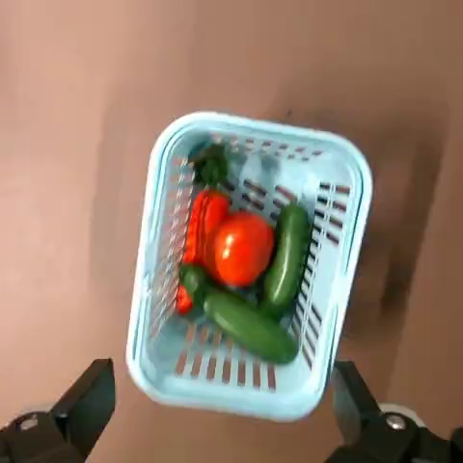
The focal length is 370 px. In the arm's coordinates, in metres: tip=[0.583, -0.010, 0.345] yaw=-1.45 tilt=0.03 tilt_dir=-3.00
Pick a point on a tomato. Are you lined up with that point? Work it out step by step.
Tomato: pixel (243, 248)
Where the gripper would land: (240, 246)
Offset right in the picture ≈ 0.004 m
Offset up in the picture ≈ -0.002 m
Picture right, in the arm's axes = (cos(yaw), sin(yaw)) = (cos(-1.45), sin(-1.45)) = (0.121, -0.993)
Picture up, in the arm's axes = (-sin(yaw), cos(yaw)) = (0.993, 0.121)
Move = offset right × picture right + offset up × picture up = 0.004 × (0.121, -0.993) + (-0.002) × (0.993, 0.121) = (-0.002, -0.004) m
Target = tip + move = (0.583, -0.010) + (-0.002, -0.004) = (0.581, -0.014) m
Distance to move = √((-0.002)² + (-0.004)²) = 0.004 m
Lined up (within 0.02 m)? 0.004 < 0.02, so yes
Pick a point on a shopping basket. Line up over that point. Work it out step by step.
Shopping basket: pixel (162, 207)
Where the gripper would land: (240, 246)
Offset right in the picture ≈ -0.070 m
Offset up in the picture ≈ 0.050 m
Picture right, in the arm's axes = (cos(yaw), sin(yaw)) = (cos(-1.45), sin(-1.45)) = (0.121, -0.993)
Picture up, in the arm's axes = (-sin(yaw), cos(yaw)) = (0.993, 0.121)
Move = offset right × picture right + offset up × picture up = -0.070 × (0.121, -0.993) + 0.050 × (0.993, 0.121) = (0.041, 0.076) m
Target = tip + move = (0.583, -0.010) + (0.041, 0.076) = (0.624, 0.066) m
Distance to move = √(0.041² + 0.076²) = 0.086 m
Lined up to begin with (within 0.02 m)? 0.086 ≥ 0.02, so no
